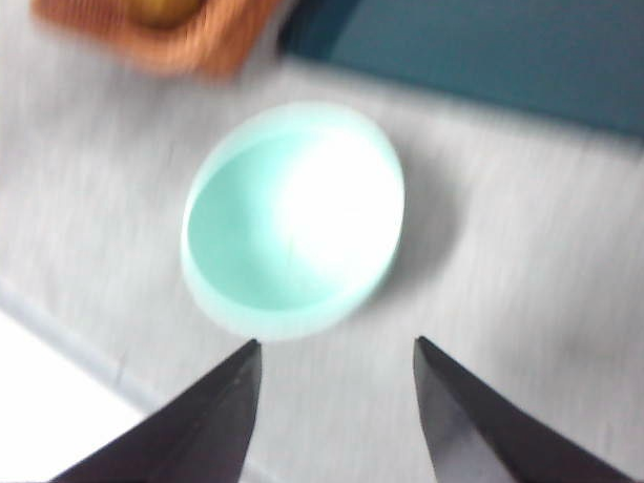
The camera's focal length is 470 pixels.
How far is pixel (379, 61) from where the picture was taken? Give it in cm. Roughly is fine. I'd say 31 centimetres.
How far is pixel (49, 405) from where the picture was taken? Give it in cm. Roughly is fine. I'd say 32 centimetres.
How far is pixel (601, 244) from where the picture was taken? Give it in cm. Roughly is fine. I'd say 24 centimetres.
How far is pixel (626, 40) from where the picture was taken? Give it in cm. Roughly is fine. I'd say 26 centimetres.
